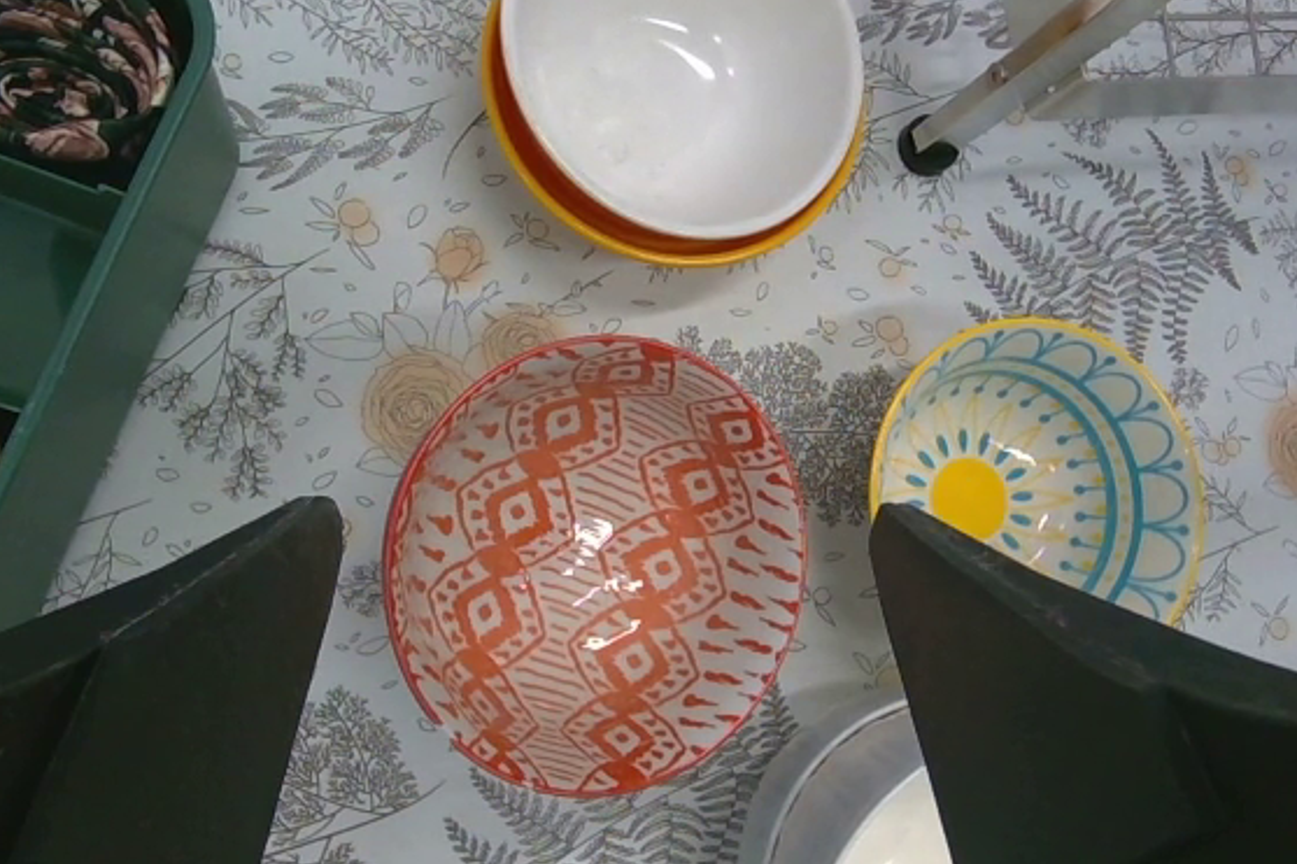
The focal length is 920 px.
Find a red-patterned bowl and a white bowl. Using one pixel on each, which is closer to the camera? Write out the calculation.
Red-patterned bowl: at (597, 543), depth: about 28.0 cm
White bowl: at (681, 40), depth: about 31.6 cm
Depths: 28.0 < 31.6
Closer: red-patterned bowl
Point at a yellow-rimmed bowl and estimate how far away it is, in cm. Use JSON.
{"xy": [1032, 436], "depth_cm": 34.0}
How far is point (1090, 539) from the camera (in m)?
0.331
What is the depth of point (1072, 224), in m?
0.370
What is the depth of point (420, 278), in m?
0.319
